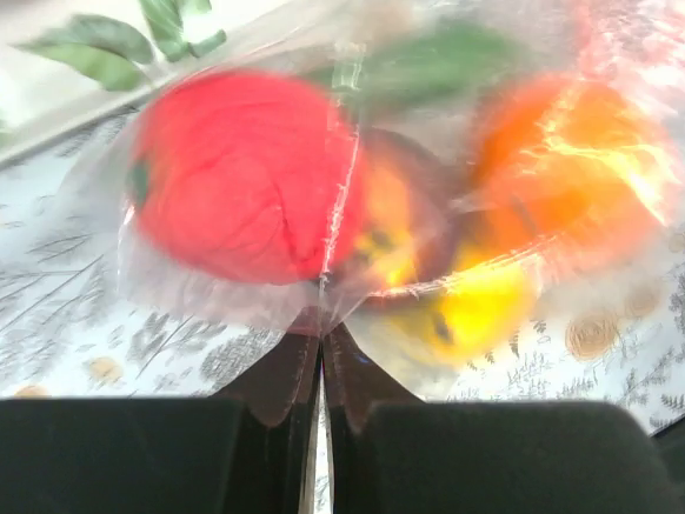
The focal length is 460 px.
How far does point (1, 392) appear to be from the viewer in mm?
243

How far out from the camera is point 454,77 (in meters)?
0.25

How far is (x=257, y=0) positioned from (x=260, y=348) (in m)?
0.18

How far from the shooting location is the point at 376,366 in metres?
0.10

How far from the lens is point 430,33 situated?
240mm

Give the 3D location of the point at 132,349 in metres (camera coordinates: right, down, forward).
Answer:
(-0.117, 0.052, 0.252)

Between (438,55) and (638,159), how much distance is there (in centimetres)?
14.3

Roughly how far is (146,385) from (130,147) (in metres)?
0.13

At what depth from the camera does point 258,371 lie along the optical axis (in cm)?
9.1

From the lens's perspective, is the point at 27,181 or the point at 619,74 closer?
the point at 27,181

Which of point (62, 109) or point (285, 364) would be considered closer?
point (285, 364)

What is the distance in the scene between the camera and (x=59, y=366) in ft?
0.81

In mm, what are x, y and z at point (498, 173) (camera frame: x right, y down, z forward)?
(89, -47, 266)

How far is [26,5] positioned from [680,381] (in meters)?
0.46

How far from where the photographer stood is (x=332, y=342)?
4.28 inches

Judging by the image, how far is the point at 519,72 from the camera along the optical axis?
0.841 ft

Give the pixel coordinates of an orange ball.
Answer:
(571, 164)

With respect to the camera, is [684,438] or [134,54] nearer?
[134,54]
